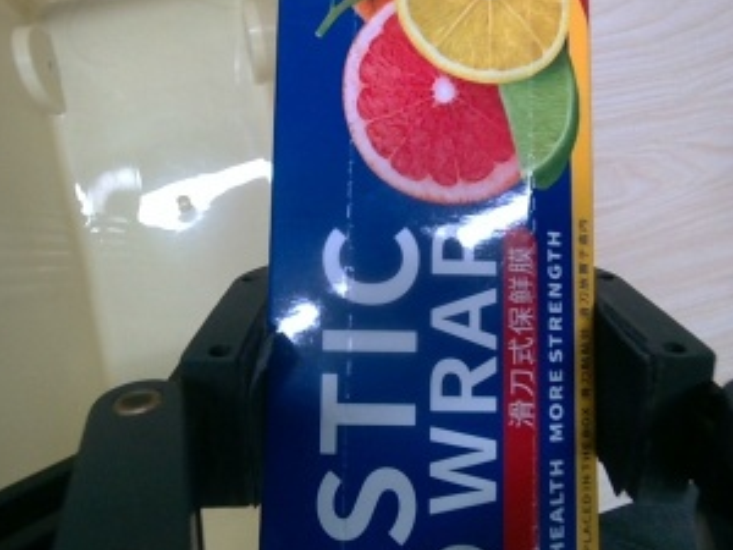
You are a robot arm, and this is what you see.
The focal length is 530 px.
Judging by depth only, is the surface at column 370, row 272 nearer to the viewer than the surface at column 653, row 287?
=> Yes
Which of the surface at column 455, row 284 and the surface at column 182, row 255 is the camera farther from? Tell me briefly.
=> the surface at column 182, row 255
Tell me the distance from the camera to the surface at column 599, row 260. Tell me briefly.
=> Depth: 39.6 cm.
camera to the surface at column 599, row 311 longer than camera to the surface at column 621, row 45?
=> No
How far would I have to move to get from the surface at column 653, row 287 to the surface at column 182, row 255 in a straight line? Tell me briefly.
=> I get 34.7 cm.
